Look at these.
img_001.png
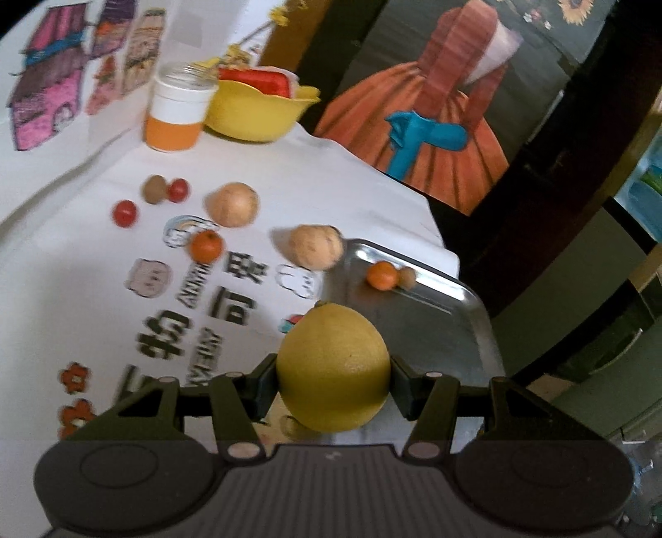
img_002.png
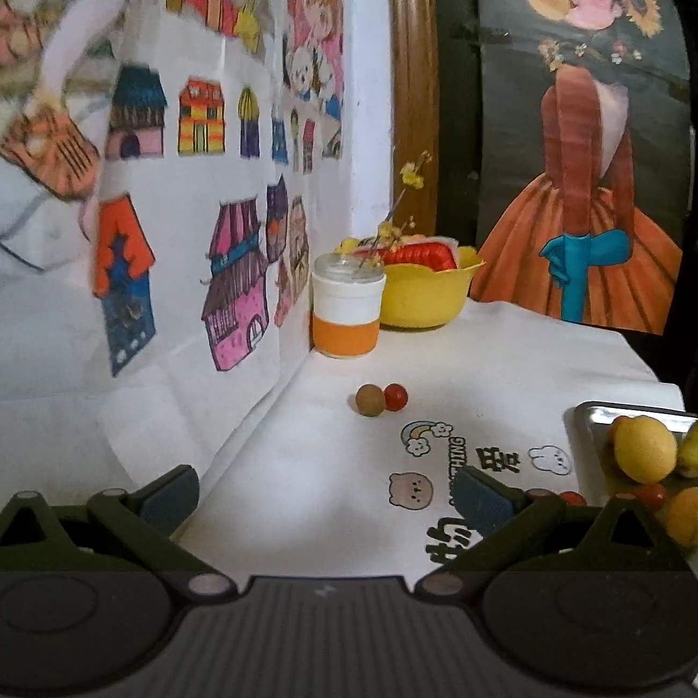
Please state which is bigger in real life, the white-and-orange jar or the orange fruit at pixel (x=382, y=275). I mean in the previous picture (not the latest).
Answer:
white-and-orange jar
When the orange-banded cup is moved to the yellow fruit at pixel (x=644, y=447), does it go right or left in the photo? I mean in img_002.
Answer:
right
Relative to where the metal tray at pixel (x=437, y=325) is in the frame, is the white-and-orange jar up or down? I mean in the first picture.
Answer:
up
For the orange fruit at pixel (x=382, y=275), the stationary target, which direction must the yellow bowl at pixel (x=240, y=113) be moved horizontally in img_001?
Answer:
right
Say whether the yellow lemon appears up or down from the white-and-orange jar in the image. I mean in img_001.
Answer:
down
